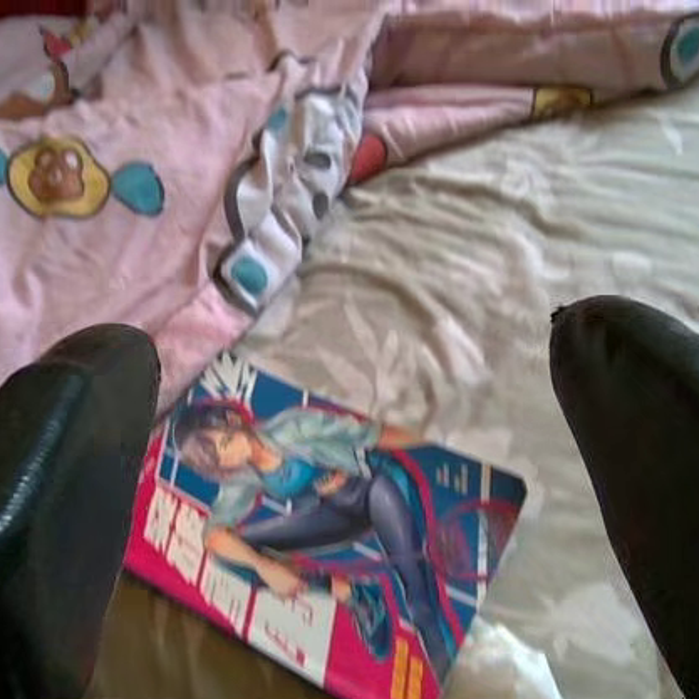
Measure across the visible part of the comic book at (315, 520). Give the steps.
Real span ≈ 15.3 cm
Opposite edges: (260, 649), (361, 416)
Apparent span = √((361 − 260)² + (649 − 416)²) = 254 px
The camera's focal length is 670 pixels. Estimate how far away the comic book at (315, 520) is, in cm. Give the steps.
Depth = focal length × real span / apparent span = 670 × 15.3 / 254 = 40.4 cm
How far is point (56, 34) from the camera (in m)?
0.739
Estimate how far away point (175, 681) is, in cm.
37.1
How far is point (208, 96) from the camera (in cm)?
58.8
